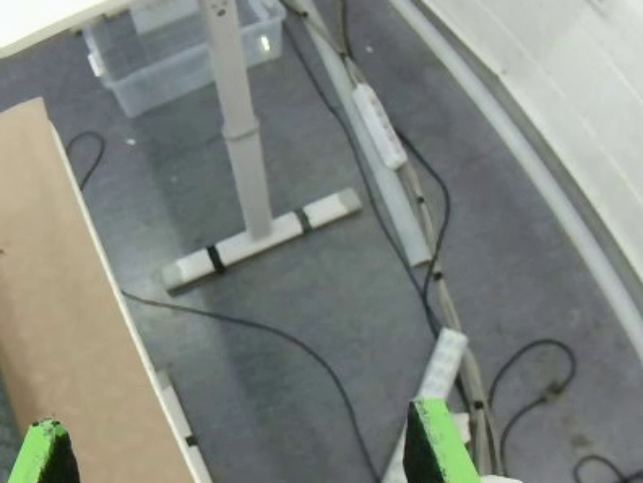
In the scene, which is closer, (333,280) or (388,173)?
(333,280)

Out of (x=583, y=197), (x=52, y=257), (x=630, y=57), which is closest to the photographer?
(x=52, y=257)

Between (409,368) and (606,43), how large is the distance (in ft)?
2.719

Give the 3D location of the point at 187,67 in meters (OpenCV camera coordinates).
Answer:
(-0.349, -0.473, 1.517)

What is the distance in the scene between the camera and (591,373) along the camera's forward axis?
1272 millimetres

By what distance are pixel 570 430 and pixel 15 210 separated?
3.985 feet

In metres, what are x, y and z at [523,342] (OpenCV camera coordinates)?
(0.474, 0.224, 1.307)

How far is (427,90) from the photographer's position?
1.639m

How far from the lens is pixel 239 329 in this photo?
131.2 cm

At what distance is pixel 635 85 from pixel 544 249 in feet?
1.610

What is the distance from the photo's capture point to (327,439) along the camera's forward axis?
1.203 m

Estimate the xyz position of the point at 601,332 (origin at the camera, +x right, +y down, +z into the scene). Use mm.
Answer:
(686, 204, 1317)

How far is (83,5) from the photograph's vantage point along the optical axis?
542 millimetres

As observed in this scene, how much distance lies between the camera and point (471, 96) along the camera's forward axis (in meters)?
1.629

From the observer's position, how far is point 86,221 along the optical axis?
1.374 feet

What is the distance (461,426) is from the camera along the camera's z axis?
1.177 metres

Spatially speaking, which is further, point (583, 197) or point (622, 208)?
point (583, 197)

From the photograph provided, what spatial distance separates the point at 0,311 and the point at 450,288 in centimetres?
111.8

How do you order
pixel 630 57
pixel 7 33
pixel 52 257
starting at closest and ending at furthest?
1. pixel 52 257
2. pixel 7 33
3. pixel 630 57

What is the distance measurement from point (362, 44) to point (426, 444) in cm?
172.6

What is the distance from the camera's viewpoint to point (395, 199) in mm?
1462

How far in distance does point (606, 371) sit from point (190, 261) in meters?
1.022
